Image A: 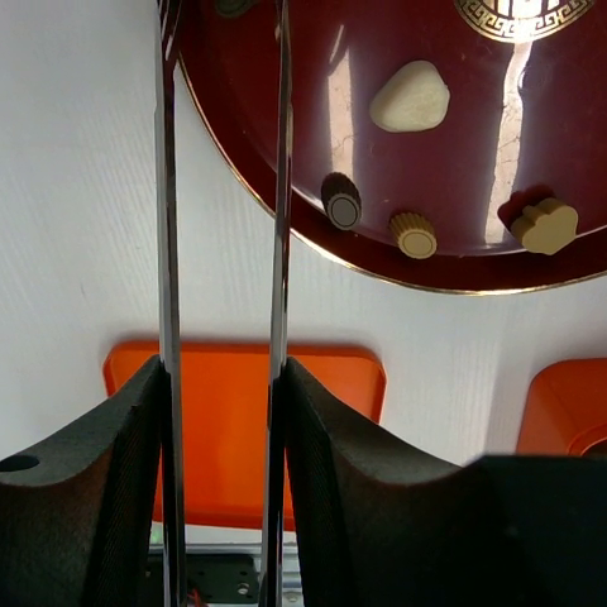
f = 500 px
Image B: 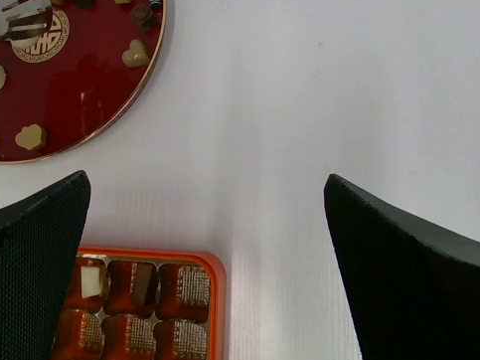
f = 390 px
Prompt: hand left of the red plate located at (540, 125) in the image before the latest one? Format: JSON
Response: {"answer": true}

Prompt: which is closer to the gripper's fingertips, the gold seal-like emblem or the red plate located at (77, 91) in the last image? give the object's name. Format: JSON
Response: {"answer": "red plate"}

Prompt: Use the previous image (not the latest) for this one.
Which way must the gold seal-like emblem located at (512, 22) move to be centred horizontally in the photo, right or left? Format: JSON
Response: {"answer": "left"}

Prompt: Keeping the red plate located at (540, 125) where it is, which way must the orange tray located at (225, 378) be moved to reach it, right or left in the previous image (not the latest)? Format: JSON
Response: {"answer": "right"}

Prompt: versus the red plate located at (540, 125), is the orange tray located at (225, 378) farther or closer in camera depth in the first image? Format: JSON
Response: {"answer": "farther"}

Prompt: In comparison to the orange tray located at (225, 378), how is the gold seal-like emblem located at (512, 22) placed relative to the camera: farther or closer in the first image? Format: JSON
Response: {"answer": "closer"}

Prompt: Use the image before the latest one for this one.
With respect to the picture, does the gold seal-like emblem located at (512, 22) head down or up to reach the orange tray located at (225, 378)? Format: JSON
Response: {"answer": "down"}

